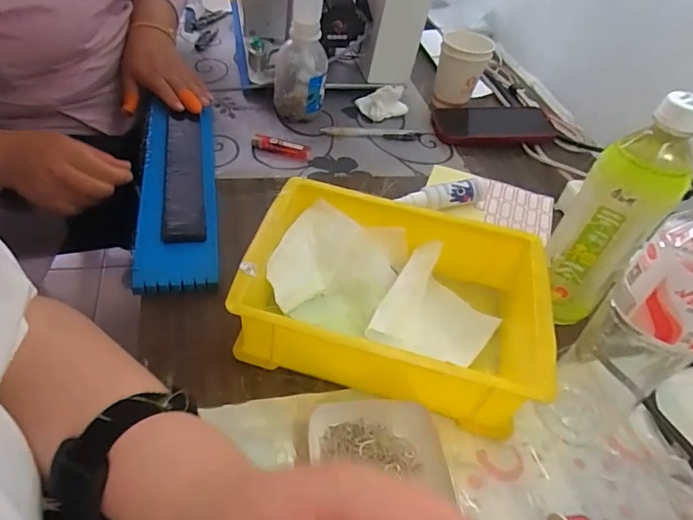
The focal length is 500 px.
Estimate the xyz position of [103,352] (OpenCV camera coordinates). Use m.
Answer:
(-0.157, 0.059, 0.307)

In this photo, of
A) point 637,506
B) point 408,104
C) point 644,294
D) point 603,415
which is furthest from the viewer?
point 408,104

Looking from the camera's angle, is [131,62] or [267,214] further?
[131,62]

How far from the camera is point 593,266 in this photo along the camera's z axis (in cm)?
44.6

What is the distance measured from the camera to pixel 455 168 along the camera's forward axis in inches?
26.44

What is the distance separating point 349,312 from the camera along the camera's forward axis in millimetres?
451

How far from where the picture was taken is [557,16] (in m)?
0.954

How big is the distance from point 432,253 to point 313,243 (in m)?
0.110

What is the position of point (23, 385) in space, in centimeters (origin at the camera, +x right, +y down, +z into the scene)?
(-20.1, 7.8, 29.3)

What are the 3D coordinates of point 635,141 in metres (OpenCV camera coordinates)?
(0.212, -0.088, 0.397)

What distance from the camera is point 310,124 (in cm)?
69.2

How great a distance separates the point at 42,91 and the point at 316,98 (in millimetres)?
359

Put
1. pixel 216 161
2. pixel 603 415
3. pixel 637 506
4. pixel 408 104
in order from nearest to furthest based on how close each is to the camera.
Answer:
pixel 637 506
pixel 603 415
pixel 216 161
pixel 408 104

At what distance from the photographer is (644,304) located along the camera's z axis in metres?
0.329

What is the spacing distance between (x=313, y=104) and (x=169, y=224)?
0.281 metres

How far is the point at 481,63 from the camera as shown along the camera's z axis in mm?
712

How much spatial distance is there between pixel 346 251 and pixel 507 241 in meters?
0.146

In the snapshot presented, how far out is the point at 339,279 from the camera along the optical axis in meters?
0.466

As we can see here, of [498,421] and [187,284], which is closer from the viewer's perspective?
[498,421]

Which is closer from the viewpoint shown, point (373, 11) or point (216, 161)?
point (216, 161)

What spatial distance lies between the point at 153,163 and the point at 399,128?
0.340 m

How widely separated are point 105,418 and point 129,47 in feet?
1.985

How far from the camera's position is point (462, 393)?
0.377 metres
